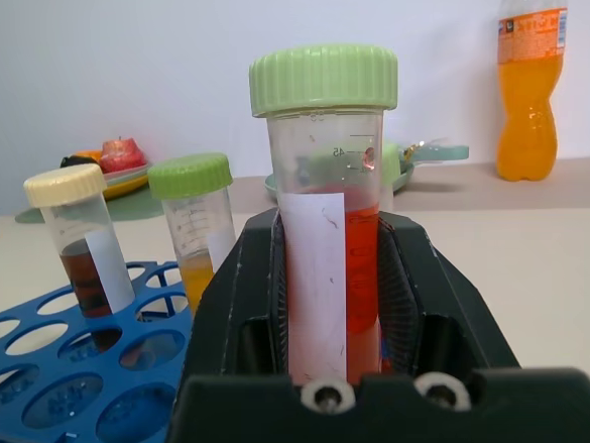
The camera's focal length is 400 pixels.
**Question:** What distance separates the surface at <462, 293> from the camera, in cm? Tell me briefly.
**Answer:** Roughly 6.8 centimetres from the viewpoint.

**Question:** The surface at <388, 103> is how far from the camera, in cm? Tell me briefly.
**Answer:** That's 8.1 centimetres.

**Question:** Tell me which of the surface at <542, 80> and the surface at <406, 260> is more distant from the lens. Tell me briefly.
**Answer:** My answer is the surface at <542, 80>.

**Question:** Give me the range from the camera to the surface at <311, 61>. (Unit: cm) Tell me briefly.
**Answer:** That's 7.4 centimetres.

